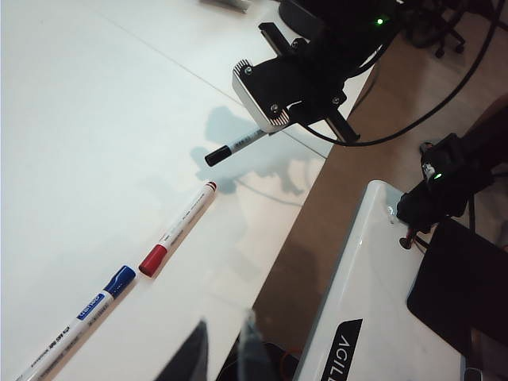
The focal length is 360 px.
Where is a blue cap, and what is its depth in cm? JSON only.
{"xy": [125, 274], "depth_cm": 36.4}
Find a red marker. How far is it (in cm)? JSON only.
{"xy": [184, 224], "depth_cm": 42.2}
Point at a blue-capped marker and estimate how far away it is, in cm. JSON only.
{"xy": [64, 341], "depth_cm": 31.3}
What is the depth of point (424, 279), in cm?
51.5
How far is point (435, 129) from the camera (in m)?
2.198
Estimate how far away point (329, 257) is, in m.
1.422
